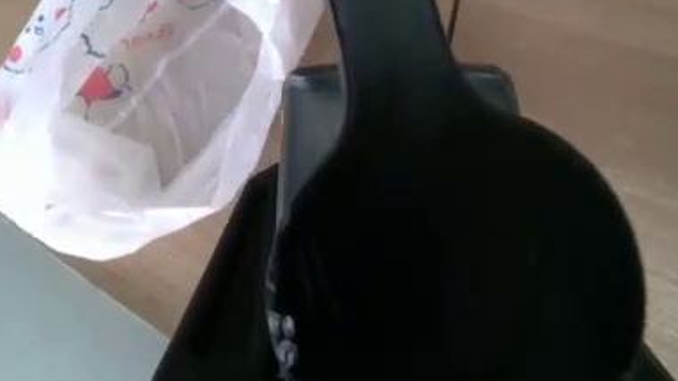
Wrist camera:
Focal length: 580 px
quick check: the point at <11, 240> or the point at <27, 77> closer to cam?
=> It's the point at <27, 77>.
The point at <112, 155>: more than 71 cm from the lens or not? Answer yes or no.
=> no
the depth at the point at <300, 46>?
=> Around 48.2 cm.
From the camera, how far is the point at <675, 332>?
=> It's 35.4 cm away.
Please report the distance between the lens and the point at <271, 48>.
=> It's 45.0 cm away.
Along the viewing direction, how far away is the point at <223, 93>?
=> About 52.0 cm from the camera.
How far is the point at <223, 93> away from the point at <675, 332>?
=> Close to 39.3 cm.
